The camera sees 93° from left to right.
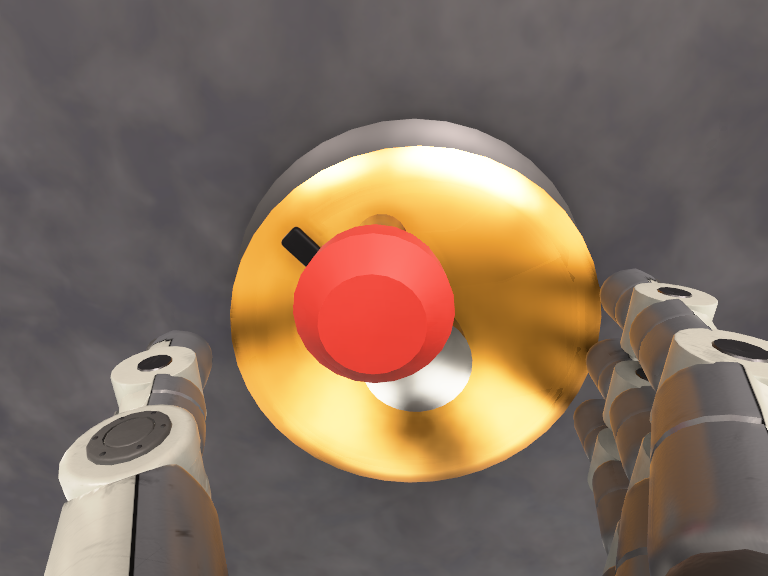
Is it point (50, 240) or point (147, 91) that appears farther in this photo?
point (50, 240)

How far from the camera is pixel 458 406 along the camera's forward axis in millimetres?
167

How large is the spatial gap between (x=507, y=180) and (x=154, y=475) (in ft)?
0.457

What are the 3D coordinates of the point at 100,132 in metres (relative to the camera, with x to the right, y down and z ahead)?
(-0.140, -0.077, 0.179)

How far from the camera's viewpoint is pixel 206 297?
0.207 metres

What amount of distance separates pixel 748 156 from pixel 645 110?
5.8 cm

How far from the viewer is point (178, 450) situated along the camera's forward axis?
8.8 cm

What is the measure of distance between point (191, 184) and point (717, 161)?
0.263 metres

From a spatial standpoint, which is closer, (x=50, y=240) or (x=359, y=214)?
(x=359, y=214)

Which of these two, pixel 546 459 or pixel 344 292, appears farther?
pixel 546 459

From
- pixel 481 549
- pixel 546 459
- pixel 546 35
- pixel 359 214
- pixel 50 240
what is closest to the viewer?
pixel 359 214

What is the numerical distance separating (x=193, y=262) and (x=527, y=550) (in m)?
0.305

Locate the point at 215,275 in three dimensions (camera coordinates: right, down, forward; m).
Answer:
(-0.094, -0.007, 0.203)

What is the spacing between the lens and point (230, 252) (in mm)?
198

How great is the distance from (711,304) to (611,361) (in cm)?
4.2

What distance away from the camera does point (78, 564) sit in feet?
0.206

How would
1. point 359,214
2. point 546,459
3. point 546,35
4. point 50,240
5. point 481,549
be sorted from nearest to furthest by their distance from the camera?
point 359,214, point 546,35, point 50,240, point 546,459, point 481,549

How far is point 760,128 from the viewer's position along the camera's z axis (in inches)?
6.86

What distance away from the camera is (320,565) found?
0.279m

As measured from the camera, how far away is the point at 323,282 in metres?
0.066

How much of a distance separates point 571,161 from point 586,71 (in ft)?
0.128

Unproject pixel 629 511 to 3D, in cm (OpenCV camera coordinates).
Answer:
(5.6, 5.1, 8.3)

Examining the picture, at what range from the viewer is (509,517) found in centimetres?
25.9
